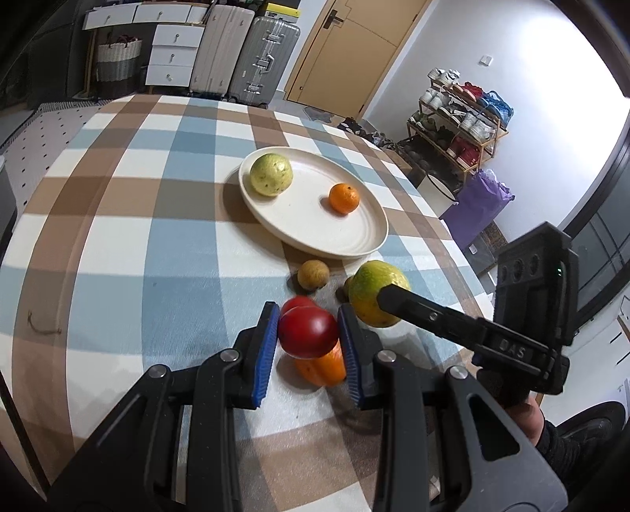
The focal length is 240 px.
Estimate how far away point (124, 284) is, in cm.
14.8
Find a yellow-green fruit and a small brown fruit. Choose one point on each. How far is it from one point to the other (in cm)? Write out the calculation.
Yellow-green fruit: at (272, 174), depth: about 24.7 cm
Small brown fruit: at (312, 274), depth: about 20.8 cm
Offset in the image plane: about 10.9 cm
Depth offset = 24.7 - 20.8 = 3.9 cm
Total distance = sqrt(offset in the image plane^2 + depth offset^2) = sqrt(10.9^2 + 3.9^2) = 11.6 cm
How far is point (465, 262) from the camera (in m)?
0.412
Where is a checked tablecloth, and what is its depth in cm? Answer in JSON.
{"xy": [117, 236], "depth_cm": 16.9}
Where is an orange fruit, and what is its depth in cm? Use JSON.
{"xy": [321, 370], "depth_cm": 15.0}
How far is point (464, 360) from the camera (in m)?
0.241
